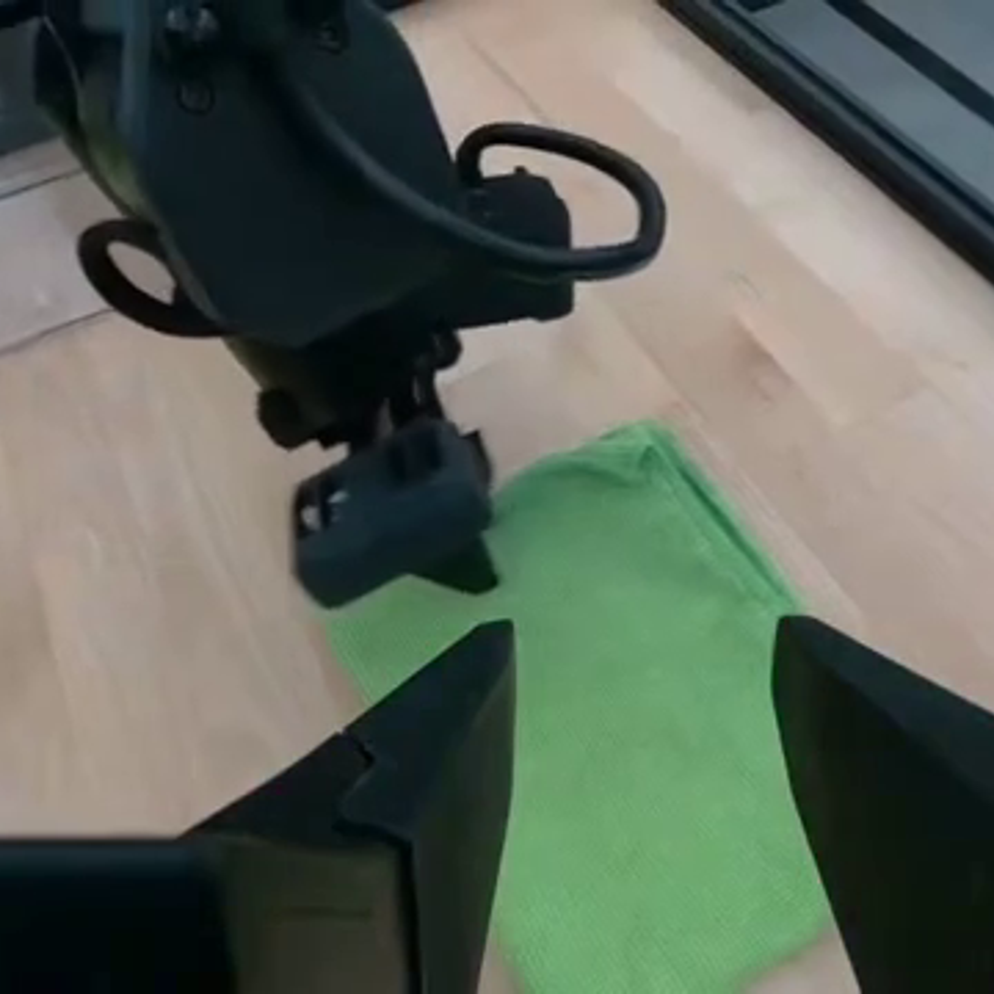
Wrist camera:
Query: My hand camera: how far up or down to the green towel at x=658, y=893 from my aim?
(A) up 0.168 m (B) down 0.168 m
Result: B
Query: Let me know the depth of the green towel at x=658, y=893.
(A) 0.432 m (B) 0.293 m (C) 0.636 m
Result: B
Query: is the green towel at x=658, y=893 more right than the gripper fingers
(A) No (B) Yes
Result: B
